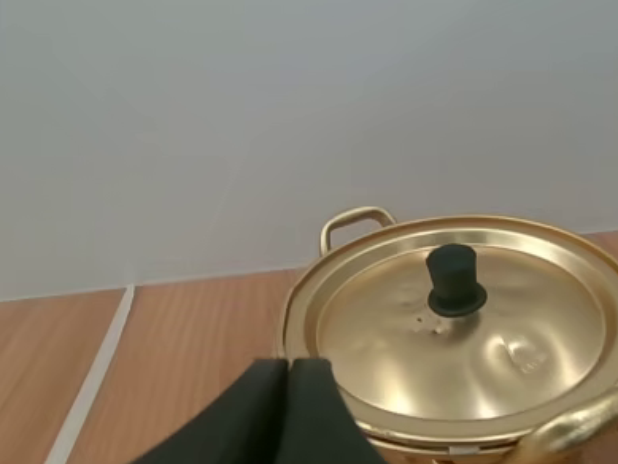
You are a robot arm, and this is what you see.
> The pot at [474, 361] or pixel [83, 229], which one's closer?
pot at [474, 361]
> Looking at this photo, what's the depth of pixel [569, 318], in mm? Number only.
275
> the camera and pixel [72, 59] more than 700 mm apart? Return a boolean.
false
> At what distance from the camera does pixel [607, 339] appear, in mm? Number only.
261
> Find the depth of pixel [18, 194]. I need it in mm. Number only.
480
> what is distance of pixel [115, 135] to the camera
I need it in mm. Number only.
461
